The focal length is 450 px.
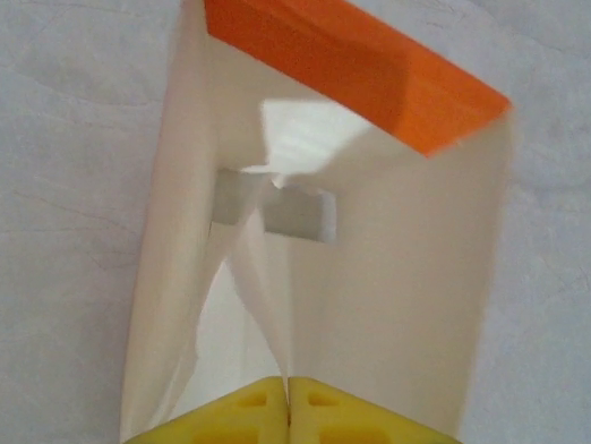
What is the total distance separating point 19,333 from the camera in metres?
0.159

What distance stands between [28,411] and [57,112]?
0.373 feet

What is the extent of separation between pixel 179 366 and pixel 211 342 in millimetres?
16

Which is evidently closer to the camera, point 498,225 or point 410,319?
point 410,319

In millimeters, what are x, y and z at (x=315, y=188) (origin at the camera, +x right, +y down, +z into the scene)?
(9, -15, 207)

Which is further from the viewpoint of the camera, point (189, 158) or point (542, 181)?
point (542, 181)

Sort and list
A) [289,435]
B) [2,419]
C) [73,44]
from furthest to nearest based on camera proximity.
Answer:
[73,44]
[2,419]
[289,435]

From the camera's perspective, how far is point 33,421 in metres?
0.157

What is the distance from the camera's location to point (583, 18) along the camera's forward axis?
265 mm

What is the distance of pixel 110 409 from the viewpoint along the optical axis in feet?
0.545

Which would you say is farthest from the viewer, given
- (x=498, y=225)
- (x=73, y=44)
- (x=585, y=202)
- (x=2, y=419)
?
(x=585, y=202)

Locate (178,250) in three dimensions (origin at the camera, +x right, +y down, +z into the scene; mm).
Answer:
(-45, 11, 170)

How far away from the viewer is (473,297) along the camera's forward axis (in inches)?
8.78

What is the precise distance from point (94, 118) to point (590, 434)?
0.957 feet

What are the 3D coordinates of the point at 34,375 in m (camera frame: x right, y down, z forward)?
(-0.097, 0.057, 0.159)

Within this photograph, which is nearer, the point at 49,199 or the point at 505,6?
the point at 49,199

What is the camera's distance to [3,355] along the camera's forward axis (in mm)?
156

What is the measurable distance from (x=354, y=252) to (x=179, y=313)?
0.084m

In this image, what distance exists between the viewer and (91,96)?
6.88 inches

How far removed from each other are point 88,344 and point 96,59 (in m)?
0.113

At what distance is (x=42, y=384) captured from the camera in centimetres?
15.9

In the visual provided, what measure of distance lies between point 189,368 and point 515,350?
164 millimetres

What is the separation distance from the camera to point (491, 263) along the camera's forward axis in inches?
9.01
